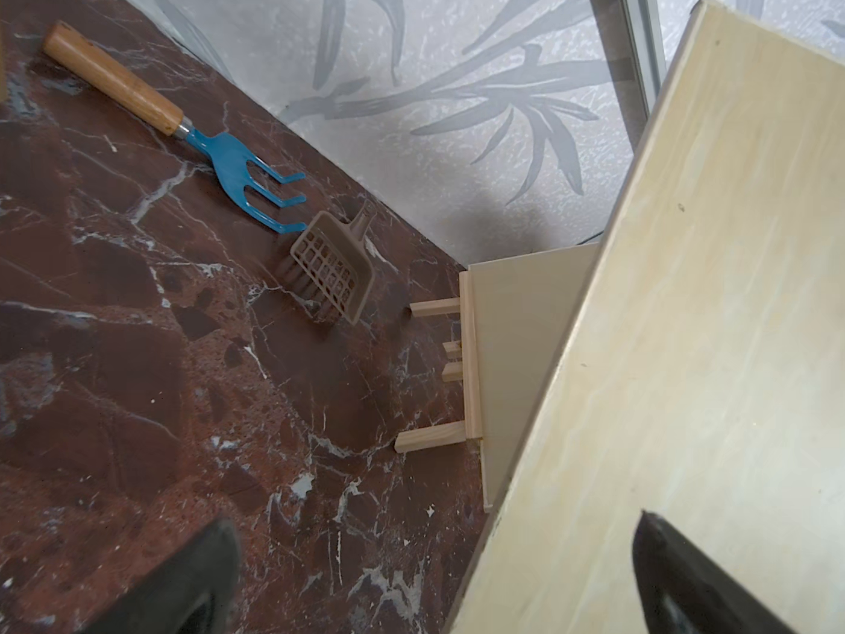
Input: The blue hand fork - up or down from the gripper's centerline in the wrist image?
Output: Up
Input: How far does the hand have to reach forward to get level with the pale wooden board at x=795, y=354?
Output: 72mm
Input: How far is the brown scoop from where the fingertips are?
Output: 360mm
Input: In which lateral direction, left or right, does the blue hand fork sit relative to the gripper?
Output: Left
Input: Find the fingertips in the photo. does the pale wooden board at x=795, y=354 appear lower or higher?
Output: Higher
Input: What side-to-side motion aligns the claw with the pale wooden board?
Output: Right by 143mm
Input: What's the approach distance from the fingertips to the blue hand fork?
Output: 267mm
